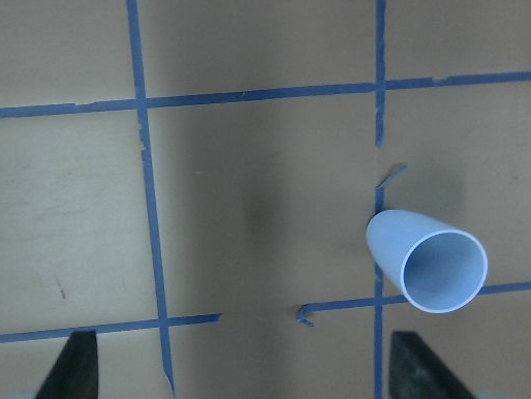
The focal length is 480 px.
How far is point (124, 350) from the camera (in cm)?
52.8
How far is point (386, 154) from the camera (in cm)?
50.1
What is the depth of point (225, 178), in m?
0.494
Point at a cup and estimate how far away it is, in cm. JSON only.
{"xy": [435, 262], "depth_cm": 47.9}
